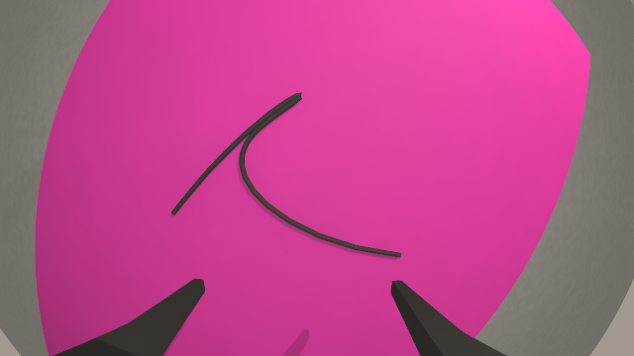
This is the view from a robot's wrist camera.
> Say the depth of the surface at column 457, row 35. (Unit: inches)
The depth is 6.5 inches.
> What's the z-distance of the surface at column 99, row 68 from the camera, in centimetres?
It's 15.7 centimetres away.
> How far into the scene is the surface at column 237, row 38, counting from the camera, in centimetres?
Close to 16.1 centimetres.
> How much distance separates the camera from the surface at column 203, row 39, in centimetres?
I'd say 16.0 centimetres.
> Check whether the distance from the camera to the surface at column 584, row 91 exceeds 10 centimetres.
Yep.
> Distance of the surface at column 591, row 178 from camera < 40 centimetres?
Nope.
